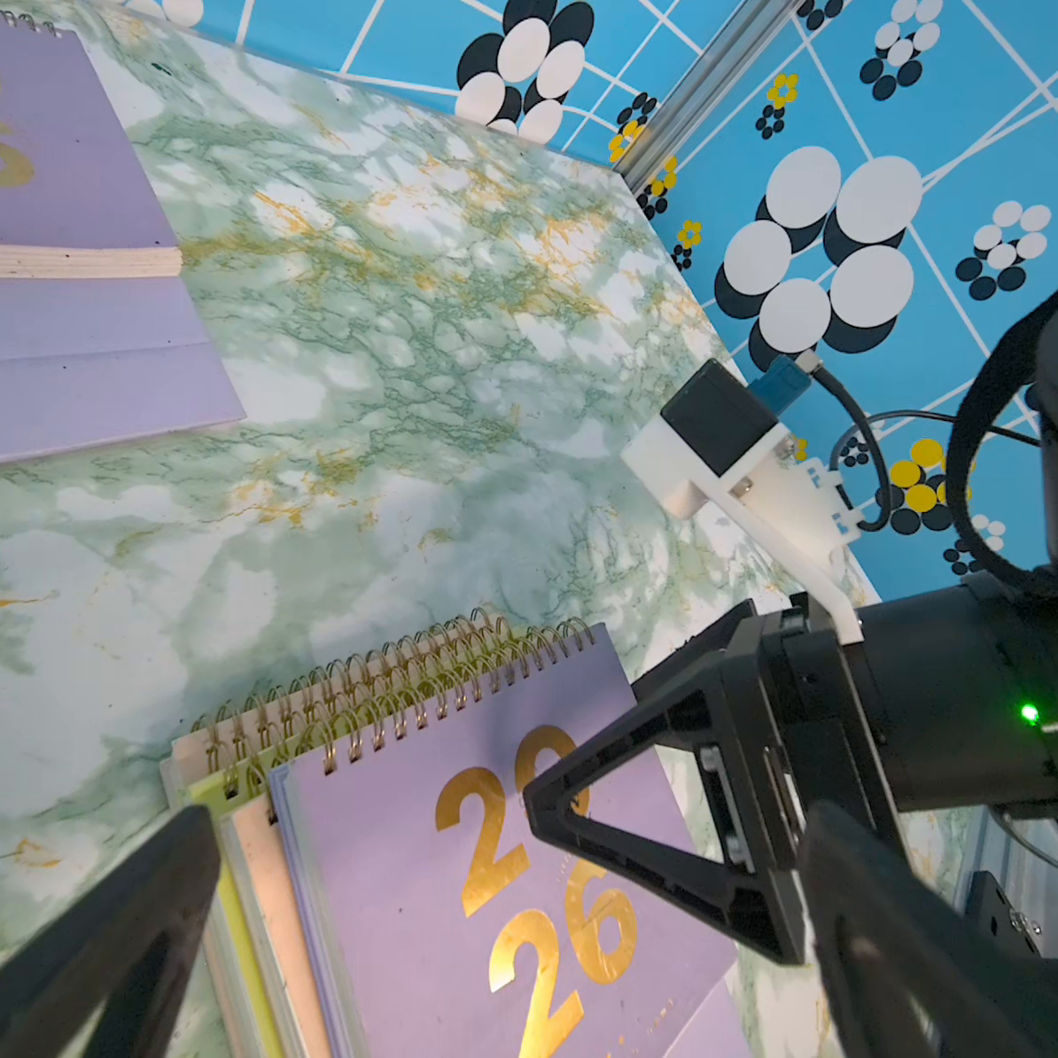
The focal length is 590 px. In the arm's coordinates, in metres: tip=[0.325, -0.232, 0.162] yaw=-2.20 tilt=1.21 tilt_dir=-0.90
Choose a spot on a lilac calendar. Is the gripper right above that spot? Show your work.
Lilac calendar: at (489, 950)
Where the gripper would land: (283, 897)
Error right in the picture ≈ 0.065 m
Error up in the picture ≈ -0.010 m
Picture right, in the arm's axes = (cos(yaw), sin(yaw)) = (cos(-2.20), sin(-2.20)) = (-0.589, -0.808)
Picture up, in the arm's axes = (-sin(yaw), cos(yaw)) = (0.808, -0.589)
Move = error right · picture right + error up · picture up = 0.065 · (-0.589, -0.808) + (-0.010) · (0.808, -0.589) = (-0.046, -0.047) m
Goal = tip + move = (0.325, -0.232) + (-0.046, -0.047) = (0.279, -0.279) m
Length of the move = √((-0.046)² + (-0.047)²) = 0.066 m
Lined up (within 0.02 m)? 0.066 ≥ 0.02, so no
